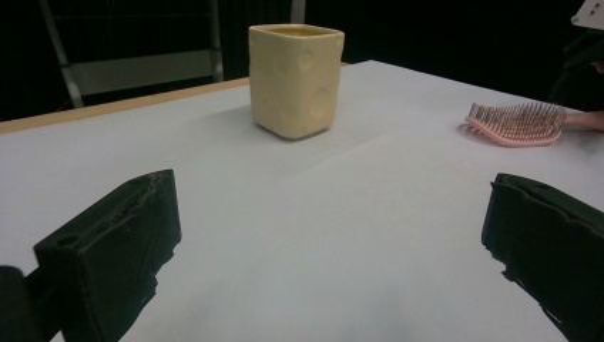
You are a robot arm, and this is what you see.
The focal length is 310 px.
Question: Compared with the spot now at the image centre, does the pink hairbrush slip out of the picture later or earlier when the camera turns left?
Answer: earlier

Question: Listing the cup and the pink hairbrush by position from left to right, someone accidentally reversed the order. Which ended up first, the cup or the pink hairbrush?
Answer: the pink hairbrush

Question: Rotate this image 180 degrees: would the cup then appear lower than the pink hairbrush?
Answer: yes

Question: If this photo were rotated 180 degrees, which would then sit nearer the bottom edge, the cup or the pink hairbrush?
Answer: the cup

